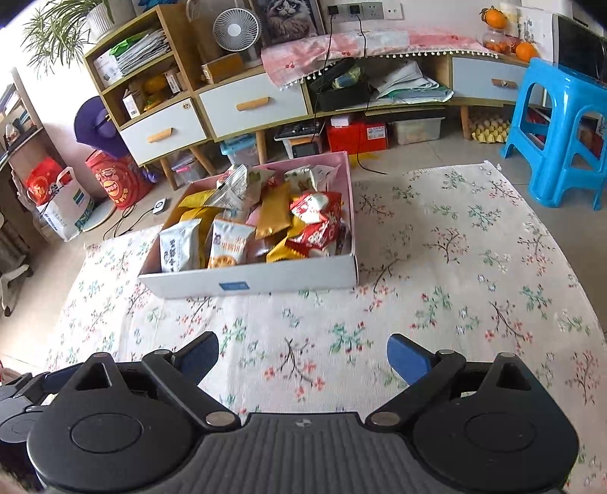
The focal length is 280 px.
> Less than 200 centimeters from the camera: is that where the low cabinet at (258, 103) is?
yes
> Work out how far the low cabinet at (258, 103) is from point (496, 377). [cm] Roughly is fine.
103 centimeters
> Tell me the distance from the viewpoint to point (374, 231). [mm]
318 millimeters
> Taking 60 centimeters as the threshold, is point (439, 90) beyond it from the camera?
yes
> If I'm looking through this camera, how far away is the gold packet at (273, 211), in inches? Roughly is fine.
12 inches
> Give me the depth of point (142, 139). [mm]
924 millimeters
